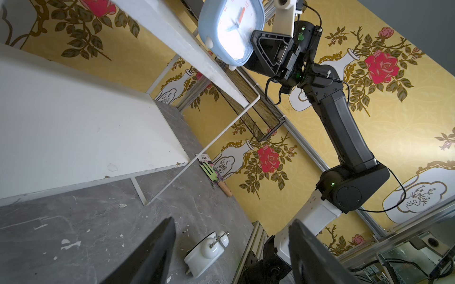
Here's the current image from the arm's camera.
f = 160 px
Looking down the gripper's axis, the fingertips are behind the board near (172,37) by 5.9cm.
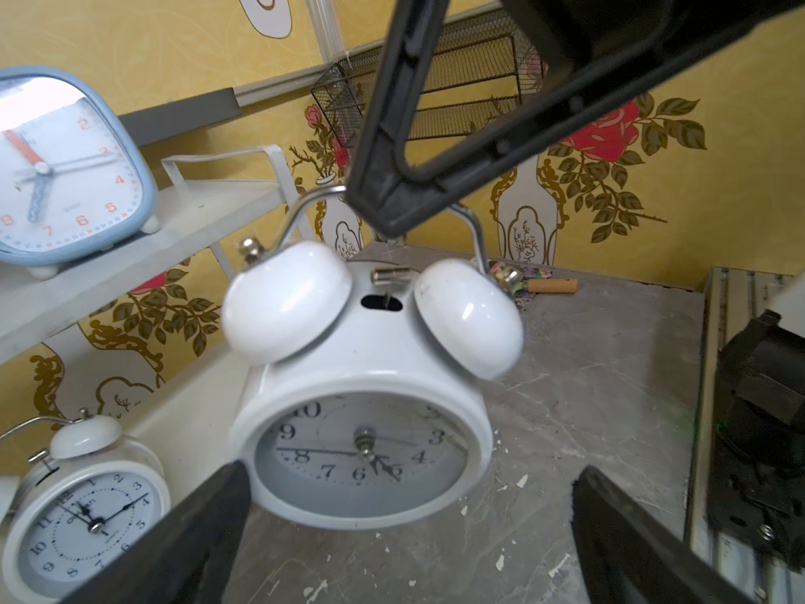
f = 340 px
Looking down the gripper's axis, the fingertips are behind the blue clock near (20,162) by 13.3cm.
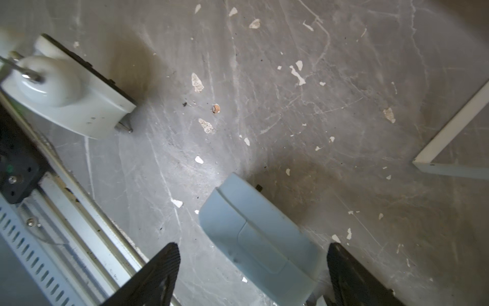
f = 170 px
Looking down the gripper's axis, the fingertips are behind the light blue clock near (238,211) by 1.2cm.
